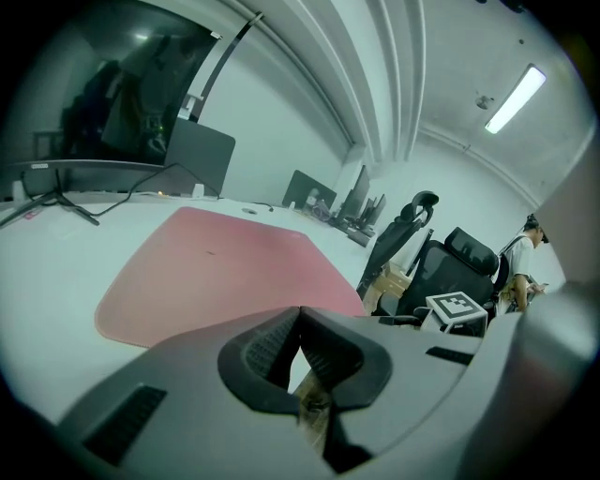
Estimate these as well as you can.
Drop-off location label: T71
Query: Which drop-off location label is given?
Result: T71
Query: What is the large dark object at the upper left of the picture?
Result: A monitor
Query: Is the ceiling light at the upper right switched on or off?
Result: The ceiling light is switched on.
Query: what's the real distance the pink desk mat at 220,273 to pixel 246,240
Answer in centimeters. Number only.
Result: 14.1
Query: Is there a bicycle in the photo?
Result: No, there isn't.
